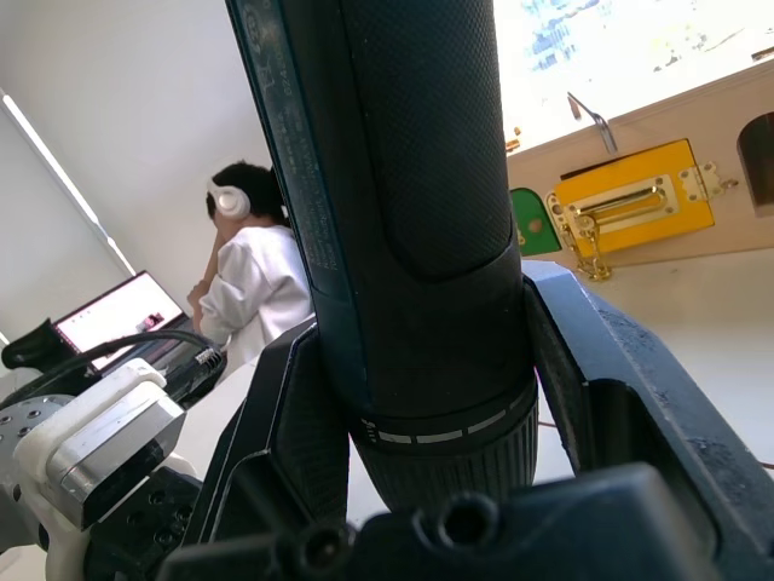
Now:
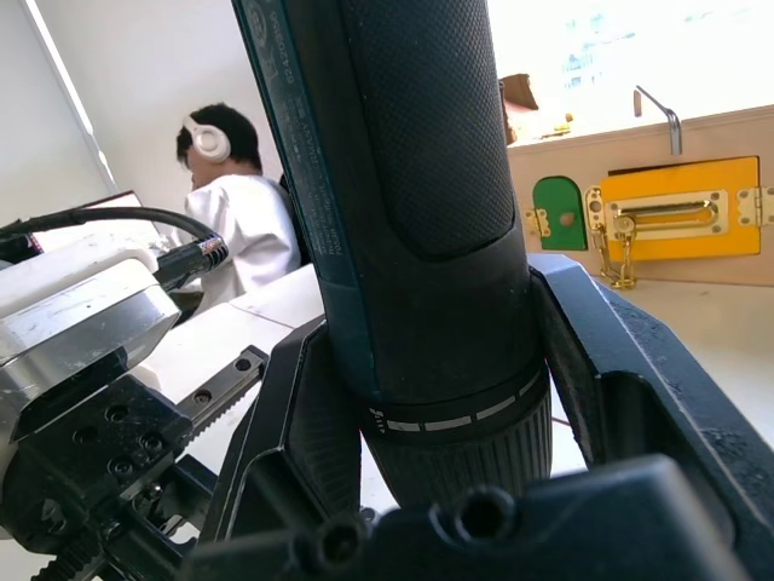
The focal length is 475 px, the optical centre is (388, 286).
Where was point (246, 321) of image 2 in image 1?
hidden
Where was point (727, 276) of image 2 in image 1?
[691, 249]
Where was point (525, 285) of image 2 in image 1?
on the gripper
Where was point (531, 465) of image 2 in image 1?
on the gripper
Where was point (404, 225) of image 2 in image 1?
moved
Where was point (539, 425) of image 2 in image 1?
on the gripper
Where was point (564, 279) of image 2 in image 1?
on the gripper
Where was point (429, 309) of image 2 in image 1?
moved
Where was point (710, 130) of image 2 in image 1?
[638, 123]
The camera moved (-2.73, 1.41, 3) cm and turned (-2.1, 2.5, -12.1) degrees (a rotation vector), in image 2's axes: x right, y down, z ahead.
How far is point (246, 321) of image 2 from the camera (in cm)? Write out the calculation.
In image 1: hidden, so can't triangulate
Depth by eye: about 55.1 cm
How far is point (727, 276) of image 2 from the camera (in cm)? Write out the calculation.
In image 1: (691, 249)
Lens distortion: small
Without the rotation = (691, 249) rotated by (2.1, -2.5, 12.1) degrees = (666, 293)
Shift in x = 666 - 727 = -61 px
Pixels from centre = 666 - 388 = 278 px
Depth = (focal length * move right - pixels from centre * move ahead) / shift = (475 * (-2.73) - 278 * 3) / (-61) = (-1296.75 - 834) / (-61) = -2130.75 / (-61) = 34.9 cm
